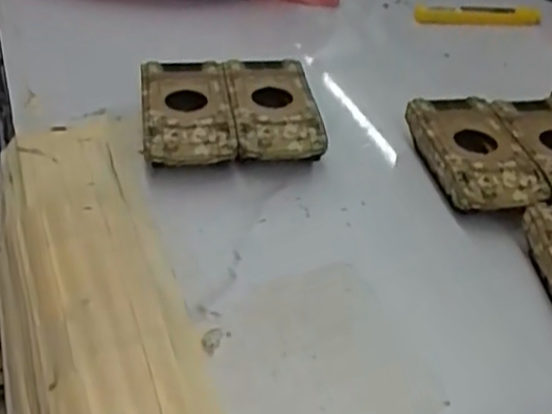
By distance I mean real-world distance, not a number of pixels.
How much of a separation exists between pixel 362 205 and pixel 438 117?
76 millimetres

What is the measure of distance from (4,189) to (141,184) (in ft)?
0.250

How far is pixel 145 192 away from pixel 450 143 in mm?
168

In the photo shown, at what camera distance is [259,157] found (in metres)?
0.402

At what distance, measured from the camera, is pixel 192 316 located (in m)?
0.329

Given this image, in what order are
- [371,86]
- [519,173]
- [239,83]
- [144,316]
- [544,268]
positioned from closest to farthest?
[144,316] → [544,268] → [519,173] → [239,83] → [371,86]

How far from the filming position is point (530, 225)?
14.32 inches

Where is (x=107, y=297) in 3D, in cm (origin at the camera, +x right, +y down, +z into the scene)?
(-7.4, 3.9, 32.4)

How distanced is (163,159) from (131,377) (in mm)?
138

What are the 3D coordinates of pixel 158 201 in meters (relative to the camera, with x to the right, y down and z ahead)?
(-0.062, -0.003, 0.388)

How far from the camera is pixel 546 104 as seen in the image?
44.8 centimetres

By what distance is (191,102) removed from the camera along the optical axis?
421 mm

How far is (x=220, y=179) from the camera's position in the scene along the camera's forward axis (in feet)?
1.312

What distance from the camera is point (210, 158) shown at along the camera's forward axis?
0.399m

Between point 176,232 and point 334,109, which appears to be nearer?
point 176,232

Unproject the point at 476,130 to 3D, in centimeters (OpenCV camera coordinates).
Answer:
(11.5, -4.4, 42.6)

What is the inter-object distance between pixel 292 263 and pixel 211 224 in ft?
0.151

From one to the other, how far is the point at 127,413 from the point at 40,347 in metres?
0.055

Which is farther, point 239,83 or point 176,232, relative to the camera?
point 239,83

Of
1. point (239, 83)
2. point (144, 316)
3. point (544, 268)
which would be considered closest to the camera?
point (144, 316)

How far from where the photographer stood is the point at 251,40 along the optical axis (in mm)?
667

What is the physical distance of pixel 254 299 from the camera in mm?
346

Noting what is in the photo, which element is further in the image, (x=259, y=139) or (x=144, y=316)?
(x=259, y=139)
